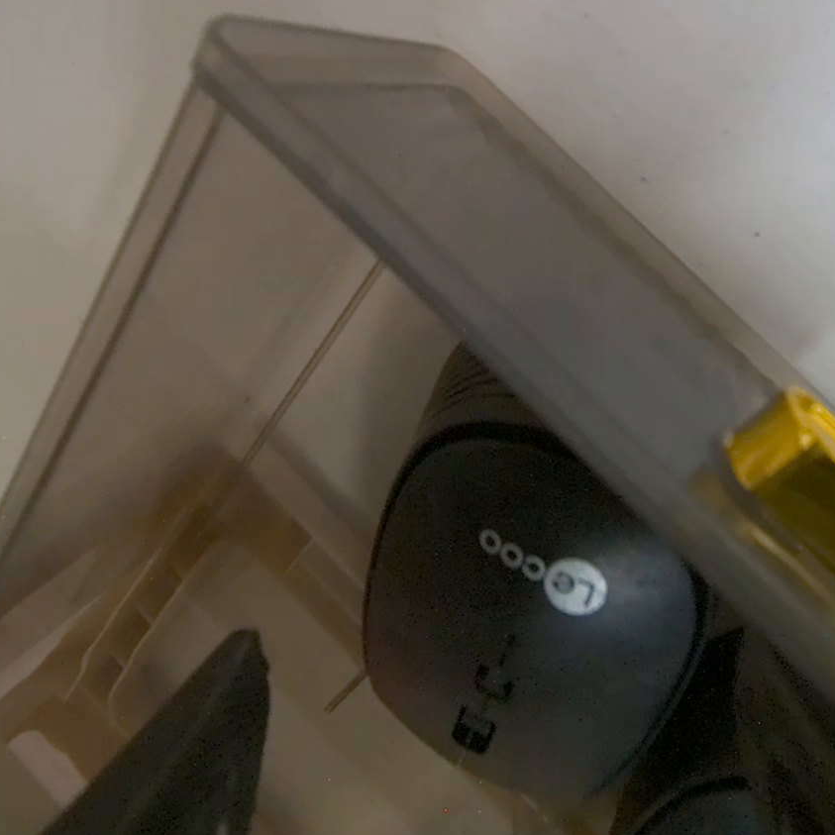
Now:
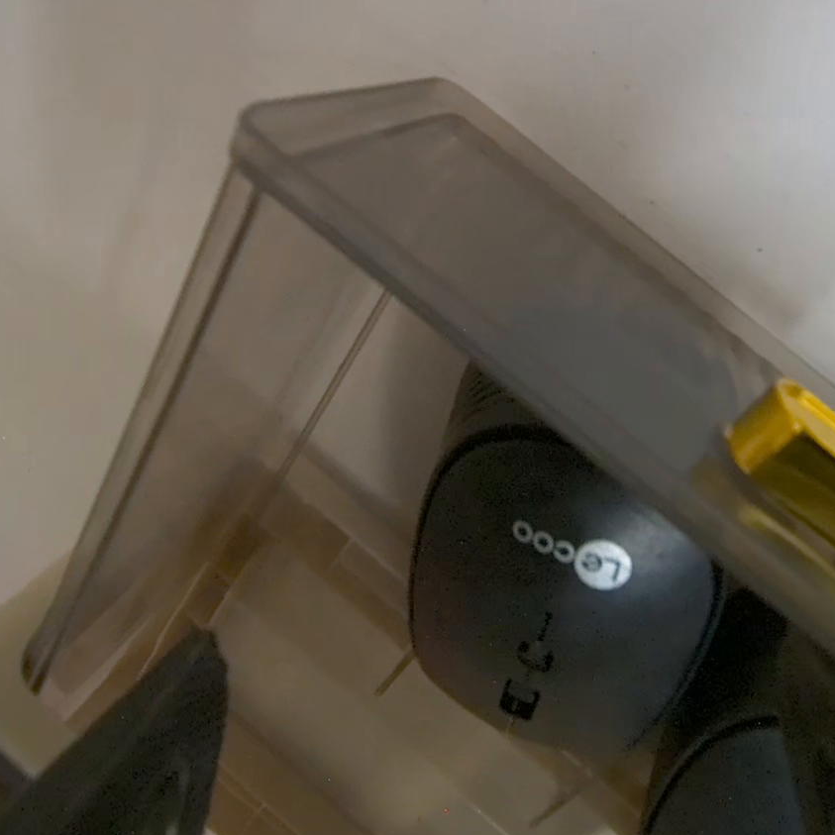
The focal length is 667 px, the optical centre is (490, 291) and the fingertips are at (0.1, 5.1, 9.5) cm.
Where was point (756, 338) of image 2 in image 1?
[762, 357]
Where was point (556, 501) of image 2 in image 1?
[529, 511]
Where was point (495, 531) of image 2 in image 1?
[461, 539]
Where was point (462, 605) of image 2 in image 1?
[418, 619]
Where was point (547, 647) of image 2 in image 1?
[507, 674]
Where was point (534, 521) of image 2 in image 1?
[503, 531]
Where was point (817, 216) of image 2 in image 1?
[824, 203]
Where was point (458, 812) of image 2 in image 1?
out of view
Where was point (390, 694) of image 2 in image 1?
[340, 713]
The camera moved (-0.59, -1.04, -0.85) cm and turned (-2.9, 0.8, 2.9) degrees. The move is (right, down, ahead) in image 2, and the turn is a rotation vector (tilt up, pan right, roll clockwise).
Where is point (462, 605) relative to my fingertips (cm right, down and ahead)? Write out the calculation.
In image 1: (418, 619)
Lens distortion: small
Without the rotation = (418, 619) rotated by (2.9, -0.8, -2.9) degrees = (426, 582)
Parallax in x = 426 − 462 = -36 px
Pixels from centre = 426 − 490 = -64 px
Depth = (focal length × move right − pixels from centre × move ahead) / parallax = (667 × (-0.59) − (-64) × (-0.85)) / (-36) = (-393.53 − 54.4) / (-36) = -447.93 / (-36) = 12.4 cm
Right of the camera ≈ -0.5 cm
Down from the camera ≈ 5.5 cm
Offset = (right, down, depth) − fingertips = (-0.5, 5.5, 12.4) − (0.1, 5.1, 9.5) = (-0.6, 0.4, 2.9) cm
Between the fingers? no
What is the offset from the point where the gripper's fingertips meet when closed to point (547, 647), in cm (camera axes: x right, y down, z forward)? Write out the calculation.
In image 1: (507, 674)
Lens distortion: small
Without the rotation = (507, 674) rotated by (2.9, -0.8, -2.9) degrees = (515, 629)
Parallax in x = 515 − 547 = -32 px
Pixels from centre = 515 − 490 = 25 px
Depth = (focal length × move right − pixels from centre × move ahead) / parallax = (667 × (-0.59) − 25 × (-0.85)) / (-32) = (-393.53 − (-21.25)) / (-32) = -372.28 / (-32) = 11.6 cm
Right of the camera ≈ 1.0 cm
Down from the camera ≈ 5.8 cm
Offset = (right, down, depth) − fingertips = (1.0, 5.8, 11.6) − (0.1, 5.1, 9.5) = (0.9, 0.7, 2.1) cm
Between the fingers? no
